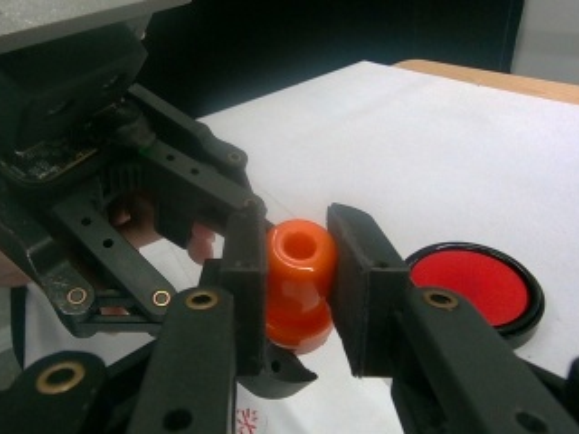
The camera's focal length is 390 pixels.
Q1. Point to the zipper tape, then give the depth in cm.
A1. not in view

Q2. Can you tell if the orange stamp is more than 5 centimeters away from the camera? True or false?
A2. true

